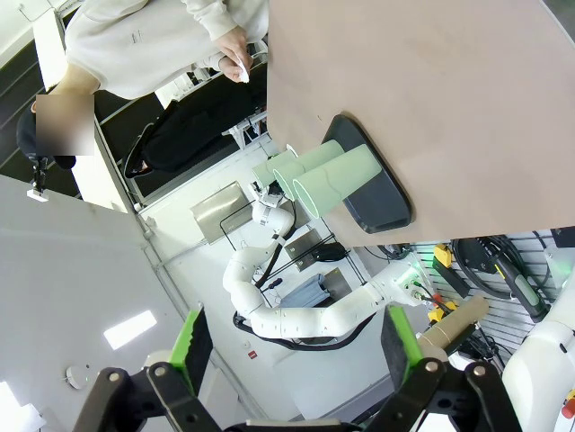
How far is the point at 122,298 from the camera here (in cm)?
274.9

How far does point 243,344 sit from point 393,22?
174.02 inches

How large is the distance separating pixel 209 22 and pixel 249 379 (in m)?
4.39

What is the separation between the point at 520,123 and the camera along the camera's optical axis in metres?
0.26

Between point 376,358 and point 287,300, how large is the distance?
1.56 metres

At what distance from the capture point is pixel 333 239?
172.23 inches

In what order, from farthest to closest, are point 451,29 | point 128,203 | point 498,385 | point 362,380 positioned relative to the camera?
point 362,380 > point 128,203 > point 451,29 > point 498,385

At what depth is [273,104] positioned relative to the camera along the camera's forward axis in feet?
3.37

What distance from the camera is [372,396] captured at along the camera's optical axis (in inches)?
158.95

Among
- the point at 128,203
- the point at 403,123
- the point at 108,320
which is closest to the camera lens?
the point at 403,123

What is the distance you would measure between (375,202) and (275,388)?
13.623ft

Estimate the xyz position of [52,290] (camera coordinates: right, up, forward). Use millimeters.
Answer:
(-1657, -454, 1813)

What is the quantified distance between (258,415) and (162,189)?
3.50 metres

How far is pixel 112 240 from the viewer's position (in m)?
3.19

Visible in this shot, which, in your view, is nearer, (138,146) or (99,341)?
(99,341)

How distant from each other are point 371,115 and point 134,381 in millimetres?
535

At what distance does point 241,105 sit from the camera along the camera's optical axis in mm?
2487

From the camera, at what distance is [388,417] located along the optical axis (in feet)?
0.24

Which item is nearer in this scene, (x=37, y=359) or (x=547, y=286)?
(x=547, y=286)

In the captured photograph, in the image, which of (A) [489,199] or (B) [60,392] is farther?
(B) [60,392]

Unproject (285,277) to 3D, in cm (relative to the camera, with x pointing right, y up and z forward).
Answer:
(-6.8, -70.4, 432.6)

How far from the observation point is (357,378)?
4190 mm

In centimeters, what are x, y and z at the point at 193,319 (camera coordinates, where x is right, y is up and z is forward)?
(-4.0, -3.9, 12.6)
